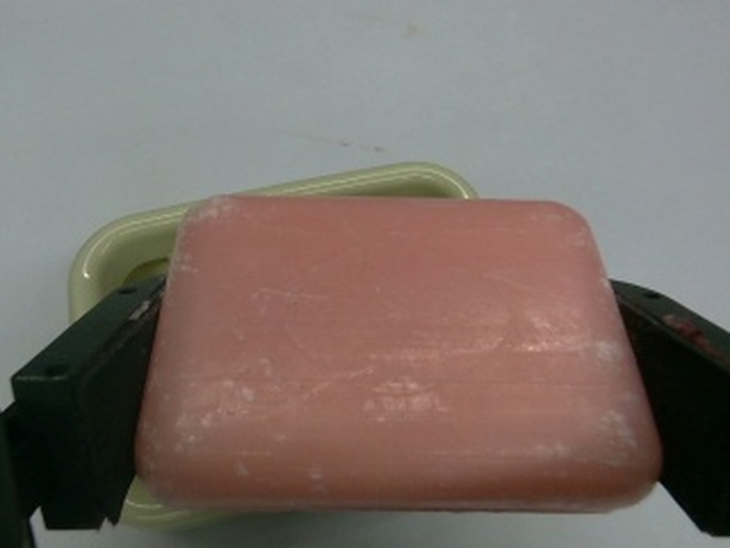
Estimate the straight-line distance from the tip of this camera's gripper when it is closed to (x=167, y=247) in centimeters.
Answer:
7.1

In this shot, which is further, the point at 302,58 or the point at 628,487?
the point at 302,58

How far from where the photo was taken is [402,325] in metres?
0.07

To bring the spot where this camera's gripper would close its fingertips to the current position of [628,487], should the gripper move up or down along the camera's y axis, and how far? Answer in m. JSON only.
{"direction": "down", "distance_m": 0.022}

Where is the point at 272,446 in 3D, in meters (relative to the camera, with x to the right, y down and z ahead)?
(-0.012, 0.022, 0.064)

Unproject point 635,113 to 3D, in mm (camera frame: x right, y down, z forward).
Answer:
(117, -70, 222)

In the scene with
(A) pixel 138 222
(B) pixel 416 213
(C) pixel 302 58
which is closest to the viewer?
(B) pixel 416 213

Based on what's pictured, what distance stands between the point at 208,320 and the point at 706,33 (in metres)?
0.29

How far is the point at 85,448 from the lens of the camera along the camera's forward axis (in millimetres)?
60

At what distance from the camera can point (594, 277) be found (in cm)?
8.1

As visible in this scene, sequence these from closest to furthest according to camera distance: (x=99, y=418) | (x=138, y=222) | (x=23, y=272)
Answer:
(x=99, y=418)
(x=138, y=222)
(x=23, y=272)

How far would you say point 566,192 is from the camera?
200 millimetres

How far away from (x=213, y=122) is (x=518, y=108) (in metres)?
0.13

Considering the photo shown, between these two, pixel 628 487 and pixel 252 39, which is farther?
pixel 252 39

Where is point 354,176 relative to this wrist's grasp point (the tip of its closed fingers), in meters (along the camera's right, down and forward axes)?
(-0.006, -0.036, 0.040)

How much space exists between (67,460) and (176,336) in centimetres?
2.1

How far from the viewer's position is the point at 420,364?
0.07m

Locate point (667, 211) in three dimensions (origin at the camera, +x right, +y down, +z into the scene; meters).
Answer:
(0.118, -0.025, 0.201)

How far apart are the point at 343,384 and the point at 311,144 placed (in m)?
0.15

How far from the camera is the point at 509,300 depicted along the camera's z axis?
0.08m

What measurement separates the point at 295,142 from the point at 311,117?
15mm

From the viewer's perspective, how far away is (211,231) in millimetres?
80

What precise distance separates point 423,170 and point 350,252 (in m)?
0.09

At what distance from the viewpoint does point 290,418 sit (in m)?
0.07

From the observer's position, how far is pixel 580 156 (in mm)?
208

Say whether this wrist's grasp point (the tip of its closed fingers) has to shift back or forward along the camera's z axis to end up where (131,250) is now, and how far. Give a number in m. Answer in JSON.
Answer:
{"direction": "forward", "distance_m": 0.025}

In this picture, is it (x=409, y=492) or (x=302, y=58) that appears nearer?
(x=409, y=492)
